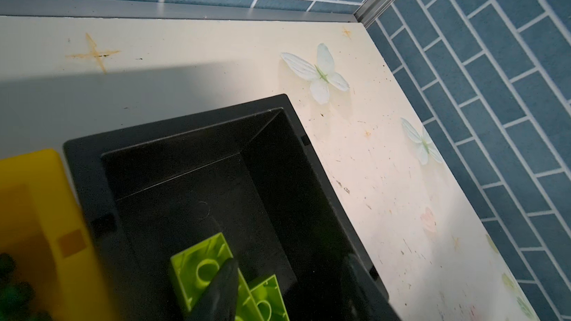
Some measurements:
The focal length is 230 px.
Q: If this photo were mirrored left to right, would the part of the yellow bin near [59, 255] end up on the left half?
A: no
Q: Of the right or left border of the picture, which does the yellow bin near [59, 255] sit away from?
A: right
